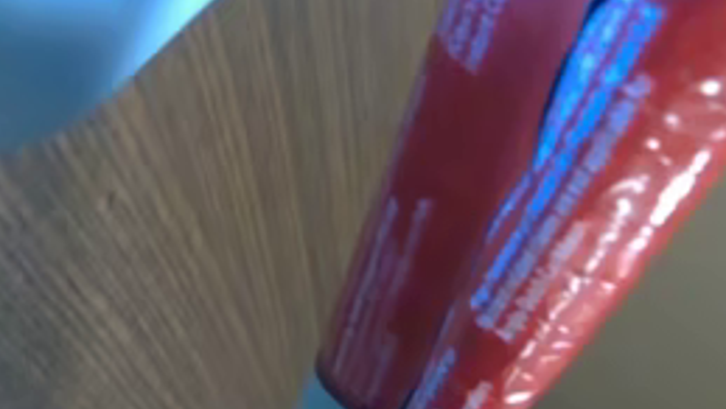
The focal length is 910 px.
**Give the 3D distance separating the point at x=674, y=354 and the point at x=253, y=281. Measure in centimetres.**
27.9 cm

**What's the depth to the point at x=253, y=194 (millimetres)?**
222 mm

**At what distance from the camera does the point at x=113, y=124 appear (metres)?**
0.165 m

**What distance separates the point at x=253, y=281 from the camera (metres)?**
0.244 m

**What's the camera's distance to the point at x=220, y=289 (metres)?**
0.231 m

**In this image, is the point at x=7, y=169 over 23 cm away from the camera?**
no

